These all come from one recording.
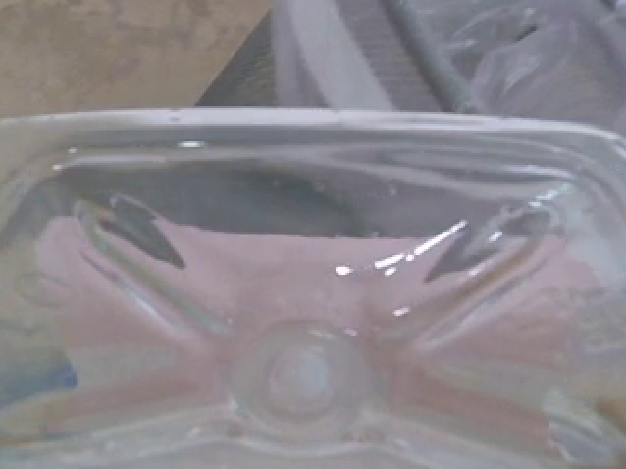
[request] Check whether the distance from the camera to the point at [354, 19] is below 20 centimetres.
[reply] No
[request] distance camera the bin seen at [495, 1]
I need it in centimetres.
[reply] That's 46.5 centimetres.
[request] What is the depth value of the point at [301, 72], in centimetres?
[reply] 31.0 centimetres, roughly.
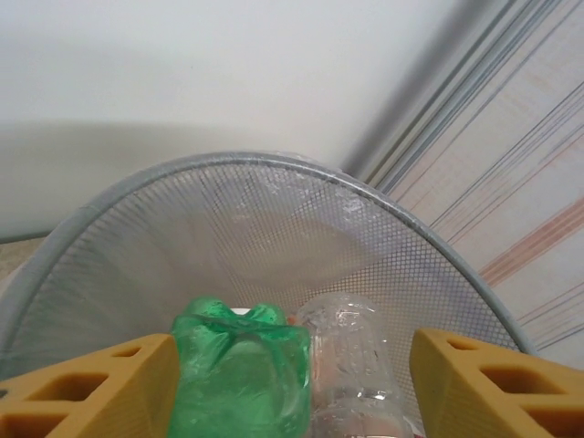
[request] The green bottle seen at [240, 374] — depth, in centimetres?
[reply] Its depth is about 11.6 centimetres.
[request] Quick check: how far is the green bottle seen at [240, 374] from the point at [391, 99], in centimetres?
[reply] It comes to 60.8 centimetres.
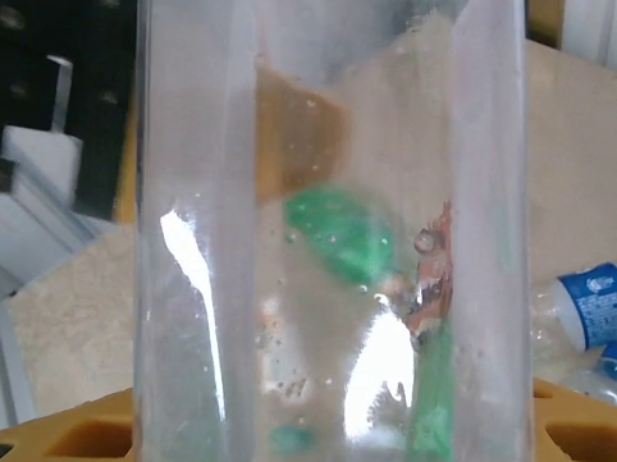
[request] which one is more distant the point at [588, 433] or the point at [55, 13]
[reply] The point at [55, 13] is further away.
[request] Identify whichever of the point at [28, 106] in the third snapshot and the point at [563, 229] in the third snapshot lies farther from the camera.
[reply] It's the point at [563, 229] in the third snapshot.
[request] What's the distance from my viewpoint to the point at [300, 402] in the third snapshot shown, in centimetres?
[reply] 5.7 centimetres, roughly.
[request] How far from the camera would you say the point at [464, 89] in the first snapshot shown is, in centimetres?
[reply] Roughly 26.3 centimetres.
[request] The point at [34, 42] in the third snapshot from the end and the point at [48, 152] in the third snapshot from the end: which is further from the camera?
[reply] Probably the point at [34, 42] in the third snapshot from the end.
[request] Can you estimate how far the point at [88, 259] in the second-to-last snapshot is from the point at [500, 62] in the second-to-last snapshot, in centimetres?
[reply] That's roughly 57.9 centimetres.
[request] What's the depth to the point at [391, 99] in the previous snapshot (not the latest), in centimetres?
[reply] Estimated at 62.9 centimetres.
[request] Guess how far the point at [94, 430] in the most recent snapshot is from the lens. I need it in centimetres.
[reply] It's about 7.2 centimetres away.
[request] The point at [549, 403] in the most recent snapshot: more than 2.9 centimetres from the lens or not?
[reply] Yes
